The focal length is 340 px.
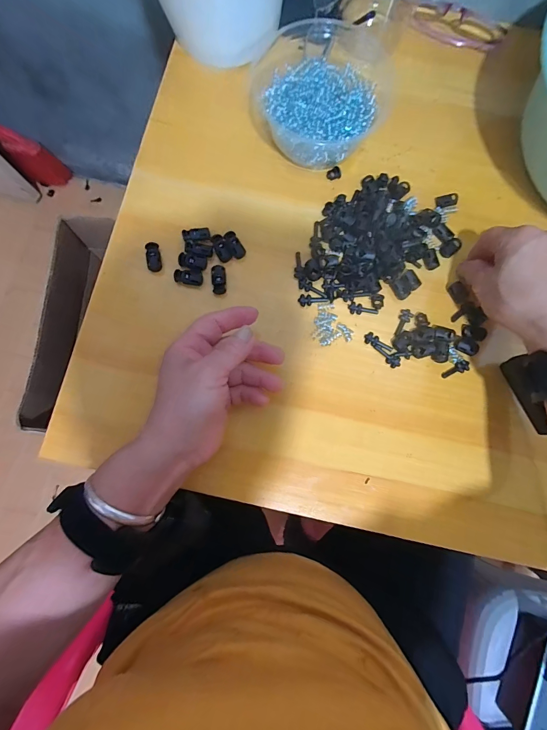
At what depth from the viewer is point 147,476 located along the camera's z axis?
0.749 ft

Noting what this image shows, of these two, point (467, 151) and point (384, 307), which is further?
point (467, 151)

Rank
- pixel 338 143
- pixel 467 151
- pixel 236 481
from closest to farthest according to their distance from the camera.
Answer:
pixel 236 481 → pixel 338 143 → pixel 467 151

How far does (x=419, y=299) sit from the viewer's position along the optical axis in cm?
34.3

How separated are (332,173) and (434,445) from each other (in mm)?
296

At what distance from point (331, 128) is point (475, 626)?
69.6 centimetres

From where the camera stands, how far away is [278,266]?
0.346m

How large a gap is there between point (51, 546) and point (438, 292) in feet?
1.264

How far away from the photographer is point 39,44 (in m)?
0.607

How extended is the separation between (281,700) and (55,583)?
0.151 metres

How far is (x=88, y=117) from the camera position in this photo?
753 millimetres

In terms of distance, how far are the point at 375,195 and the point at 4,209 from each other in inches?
39.00

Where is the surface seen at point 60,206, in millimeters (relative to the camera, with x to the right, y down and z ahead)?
(-585, -434, 935)

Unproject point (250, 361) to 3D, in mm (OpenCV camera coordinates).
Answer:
(-20, -3, 288)

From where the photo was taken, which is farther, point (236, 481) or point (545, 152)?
point (545, 152)

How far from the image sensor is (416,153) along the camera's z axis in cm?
37.6

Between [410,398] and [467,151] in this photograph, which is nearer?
[410,398]

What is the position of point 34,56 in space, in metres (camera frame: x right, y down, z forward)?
(-0.439, -0.565, 0.625)

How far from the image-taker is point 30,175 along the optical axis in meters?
0.908

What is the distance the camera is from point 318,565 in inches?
13.63

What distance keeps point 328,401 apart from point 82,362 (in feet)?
0.776

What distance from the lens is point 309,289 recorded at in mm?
341

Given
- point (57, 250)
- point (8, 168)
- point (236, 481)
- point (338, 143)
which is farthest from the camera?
point (8, 168)
